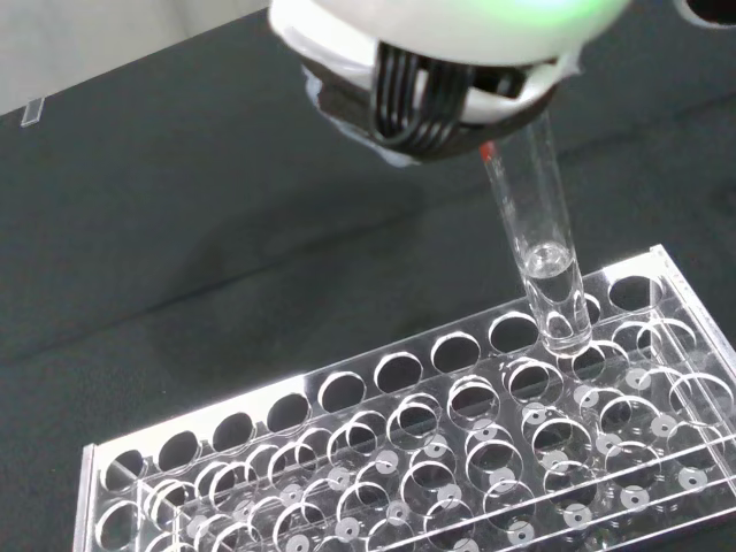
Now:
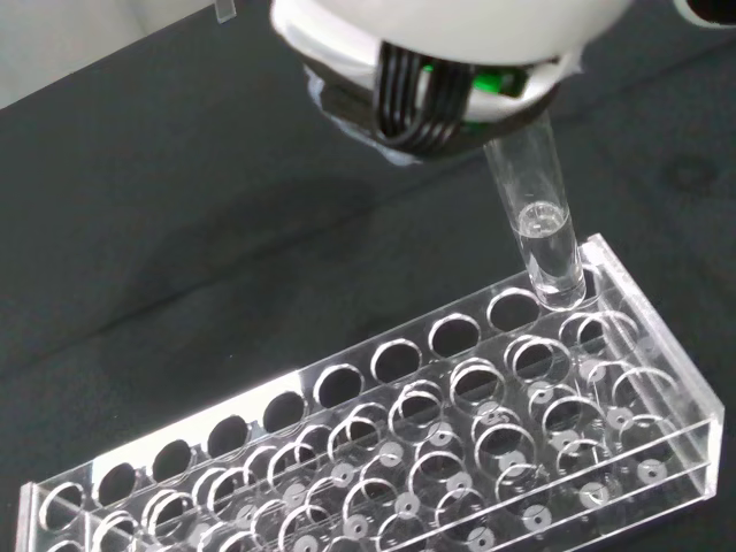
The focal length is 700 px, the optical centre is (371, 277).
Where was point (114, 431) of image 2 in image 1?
[162, 406]
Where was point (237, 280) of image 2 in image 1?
[287, 270]
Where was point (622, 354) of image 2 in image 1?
[670, 365]
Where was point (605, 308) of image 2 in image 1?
[663, 317]
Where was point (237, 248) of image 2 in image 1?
[288, 240]
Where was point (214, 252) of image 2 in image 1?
[265, 242]
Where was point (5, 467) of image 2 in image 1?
[53, 433]
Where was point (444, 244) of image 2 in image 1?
[493, 249]
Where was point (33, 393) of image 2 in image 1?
[83, 365]
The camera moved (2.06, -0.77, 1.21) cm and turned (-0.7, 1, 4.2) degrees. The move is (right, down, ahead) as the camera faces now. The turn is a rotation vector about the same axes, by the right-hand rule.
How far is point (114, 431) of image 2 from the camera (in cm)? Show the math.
Match in image 1: (162, 406)
Lens distortion: small
Corrected for the turn = (162, 406) rotated by (0.7, -1, -4.2) degrees = (159, 413)
Disparity in x = 159 - 114 = 45 px
Pixels from centre = 159 - 371 = -212 px
Depth = (focal length * move right - pixels from centre * move ahead) / disparity = (700 * 2.06 - (-212) * 1.21) / 45 = (1442 - (-256.52)) / 45 = 1698.52 / 45 = 37.7 cm
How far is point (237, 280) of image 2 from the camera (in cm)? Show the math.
Match in image 1: (287, 270)
Lens distortion: small
Corrected for the turn = (287, 270) rotated by (0.7, -1, -4.2) degrees = (274, 268)
Disparity in x = 274 - 237 = 37 px
Pixels from centre = 274 - 371 = -97 px
Depth = (focal length * move right - pixels from centre * move ahead) / disparity = (700 * 2.06 - (-97) * 1.21) / 37 = (1442 - (-117.37)) / 37 = 1559.37 / 37 = 42.1 cm
